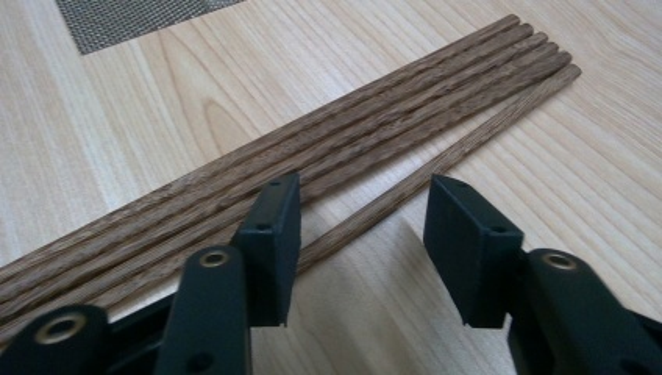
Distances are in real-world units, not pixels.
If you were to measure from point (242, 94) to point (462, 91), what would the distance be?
8.8 cm

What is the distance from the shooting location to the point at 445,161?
127 millimetres

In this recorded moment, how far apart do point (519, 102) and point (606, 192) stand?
0.154 ft

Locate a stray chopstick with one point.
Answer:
(437,166)

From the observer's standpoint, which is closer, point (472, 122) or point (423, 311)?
point (423, 311)

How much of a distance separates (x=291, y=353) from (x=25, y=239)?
89mm

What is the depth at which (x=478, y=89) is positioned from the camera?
0.137 metres

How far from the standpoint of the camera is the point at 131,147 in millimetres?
121

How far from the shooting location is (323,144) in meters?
0.120

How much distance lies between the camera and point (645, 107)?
14.6 cm

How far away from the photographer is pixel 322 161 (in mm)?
118

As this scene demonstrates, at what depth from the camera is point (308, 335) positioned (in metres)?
0.097

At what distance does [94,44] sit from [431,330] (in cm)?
17.0

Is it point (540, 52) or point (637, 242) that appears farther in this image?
point (540, 52)

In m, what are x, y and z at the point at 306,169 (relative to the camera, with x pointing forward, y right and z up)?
(0.116, -0.008, 0.006)

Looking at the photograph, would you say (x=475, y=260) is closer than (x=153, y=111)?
Yes

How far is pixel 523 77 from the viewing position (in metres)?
0.142

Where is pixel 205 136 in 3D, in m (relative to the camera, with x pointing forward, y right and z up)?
(0.125, -0.046, 0.019)
